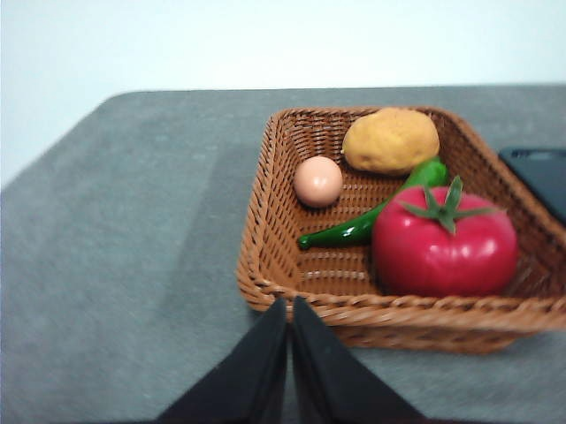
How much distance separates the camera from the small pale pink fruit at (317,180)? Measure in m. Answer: 0.339 m
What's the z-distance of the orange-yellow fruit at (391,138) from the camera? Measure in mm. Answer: 370 mm
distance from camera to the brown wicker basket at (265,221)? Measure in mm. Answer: 263 mm
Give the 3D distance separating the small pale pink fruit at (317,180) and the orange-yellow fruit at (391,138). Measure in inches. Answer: 3.4 in
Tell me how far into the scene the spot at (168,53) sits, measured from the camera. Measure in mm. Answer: 669 mm
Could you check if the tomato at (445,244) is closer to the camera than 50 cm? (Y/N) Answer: Y
